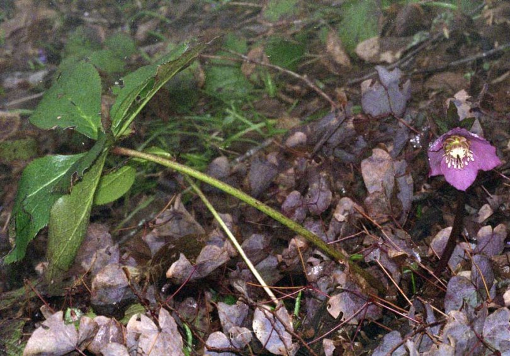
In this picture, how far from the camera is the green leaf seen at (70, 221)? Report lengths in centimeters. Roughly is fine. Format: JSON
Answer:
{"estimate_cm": 65}
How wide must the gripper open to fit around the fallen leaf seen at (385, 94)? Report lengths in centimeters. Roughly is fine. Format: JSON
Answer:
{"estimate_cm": 5}
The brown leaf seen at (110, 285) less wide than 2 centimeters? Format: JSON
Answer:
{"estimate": false}
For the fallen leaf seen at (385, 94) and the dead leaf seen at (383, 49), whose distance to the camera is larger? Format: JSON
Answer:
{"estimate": "dead leaf"}
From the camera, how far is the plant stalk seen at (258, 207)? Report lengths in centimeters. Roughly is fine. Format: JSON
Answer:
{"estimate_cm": 66}
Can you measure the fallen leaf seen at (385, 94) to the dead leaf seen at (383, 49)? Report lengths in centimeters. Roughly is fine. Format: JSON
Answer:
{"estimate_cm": 19}
